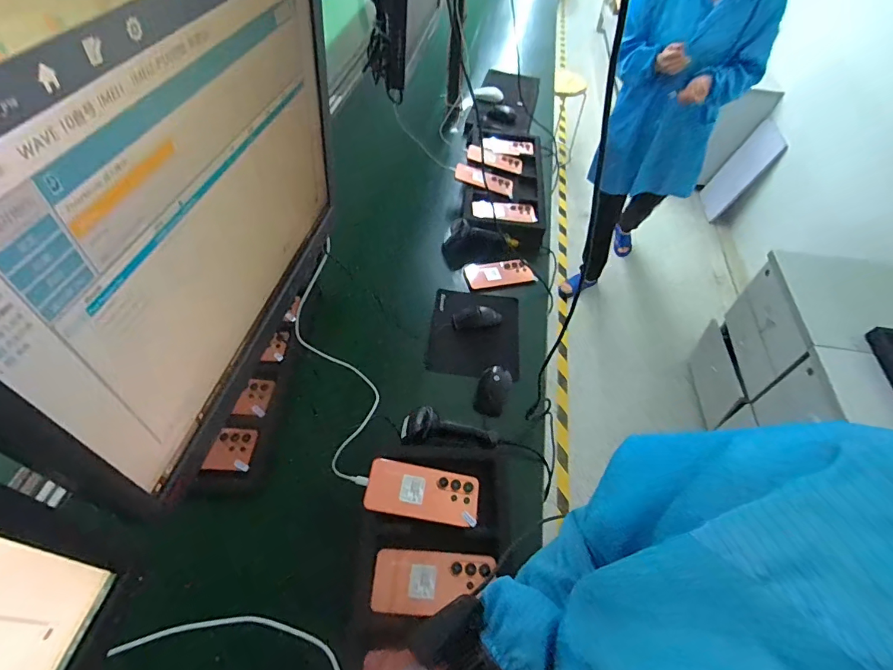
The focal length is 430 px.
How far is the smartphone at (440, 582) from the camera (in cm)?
60.3
